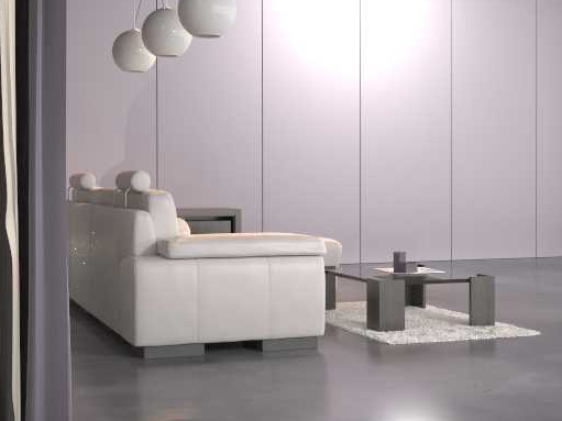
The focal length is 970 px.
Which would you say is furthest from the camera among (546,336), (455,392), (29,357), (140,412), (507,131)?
(507,131)

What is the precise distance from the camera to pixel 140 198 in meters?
4.77

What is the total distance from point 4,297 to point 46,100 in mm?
604

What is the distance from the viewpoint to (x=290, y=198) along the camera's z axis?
914 centimetres

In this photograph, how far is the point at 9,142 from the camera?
2.22 m

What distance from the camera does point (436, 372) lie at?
4.12m

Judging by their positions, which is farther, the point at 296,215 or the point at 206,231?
the point at 296,215

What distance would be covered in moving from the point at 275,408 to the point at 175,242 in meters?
1.20

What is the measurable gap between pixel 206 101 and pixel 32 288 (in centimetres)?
626

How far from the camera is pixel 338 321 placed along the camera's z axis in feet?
17.9

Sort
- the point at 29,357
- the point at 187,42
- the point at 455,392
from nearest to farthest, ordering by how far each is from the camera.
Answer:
1. the point at 29,357
2. the point at 455,392
3. the point at 187,42

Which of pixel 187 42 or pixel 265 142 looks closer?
pixel 187 42

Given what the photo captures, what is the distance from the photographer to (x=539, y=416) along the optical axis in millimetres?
3364

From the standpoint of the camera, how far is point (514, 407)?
11.5 ft

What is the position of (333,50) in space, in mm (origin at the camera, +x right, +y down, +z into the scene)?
(501, -1528, 9252)

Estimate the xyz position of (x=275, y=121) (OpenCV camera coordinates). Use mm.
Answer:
(-52, -830, 9056)

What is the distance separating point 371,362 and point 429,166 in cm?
553

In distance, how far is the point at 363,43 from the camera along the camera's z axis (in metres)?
9.36

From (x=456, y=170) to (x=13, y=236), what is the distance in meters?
7.92

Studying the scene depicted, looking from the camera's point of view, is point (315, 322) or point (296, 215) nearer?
point (315, 322)

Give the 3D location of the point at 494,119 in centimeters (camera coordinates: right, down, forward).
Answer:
(216, -93, 991)

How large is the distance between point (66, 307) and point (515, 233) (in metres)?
7.88

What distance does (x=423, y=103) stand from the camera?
961 centimetres
